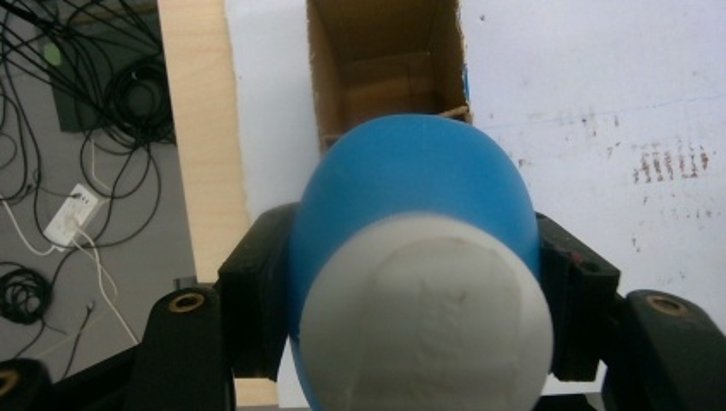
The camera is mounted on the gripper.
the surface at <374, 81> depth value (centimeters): 40
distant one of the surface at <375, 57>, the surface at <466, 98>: surface at <375, 57>
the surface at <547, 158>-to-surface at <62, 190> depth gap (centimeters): 80
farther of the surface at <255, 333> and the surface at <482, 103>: surface at <482, 103>
